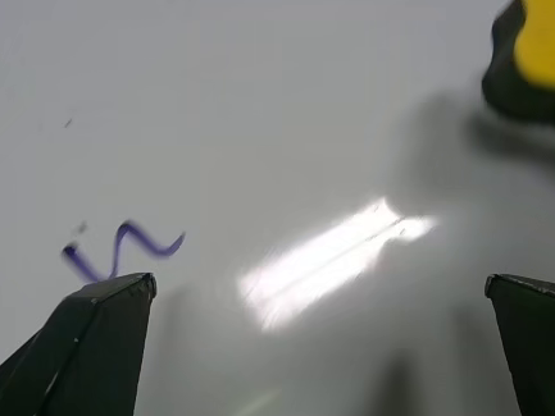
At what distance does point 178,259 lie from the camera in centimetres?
13.0

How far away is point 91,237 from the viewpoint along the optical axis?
5.05 inches

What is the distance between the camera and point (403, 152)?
6.10 inches

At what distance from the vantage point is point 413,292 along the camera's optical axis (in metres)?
0.134

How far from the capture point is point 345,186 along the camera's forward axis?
147 mm

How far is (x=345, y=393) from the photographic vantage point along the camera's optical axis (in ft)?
0.393

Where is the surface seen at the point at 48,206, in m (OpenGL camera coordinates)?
(-0.059, 0.000, -0.130)

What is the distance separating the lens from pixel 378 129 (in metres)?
0.157

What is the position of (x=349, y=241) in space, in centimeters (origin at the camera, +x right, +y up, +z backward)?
(2.0, -0.9, -14.0)

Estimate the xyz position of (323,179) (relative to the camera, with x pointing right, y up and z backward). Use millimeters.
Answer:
(13, 8, -147)

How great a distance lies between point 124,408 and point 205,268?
0.051 meters

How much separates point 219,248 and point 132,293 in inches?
1.72

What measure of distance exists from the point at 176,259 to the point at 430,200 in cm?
7.5

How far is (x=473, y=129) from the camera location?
161 mm

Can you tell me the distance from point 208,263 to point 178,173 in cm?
2.8

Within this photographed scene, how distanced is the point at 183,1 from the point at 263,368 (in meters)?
0.121

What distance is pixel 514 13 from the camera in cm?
13.4

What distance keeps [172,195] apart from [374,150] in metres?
0.062
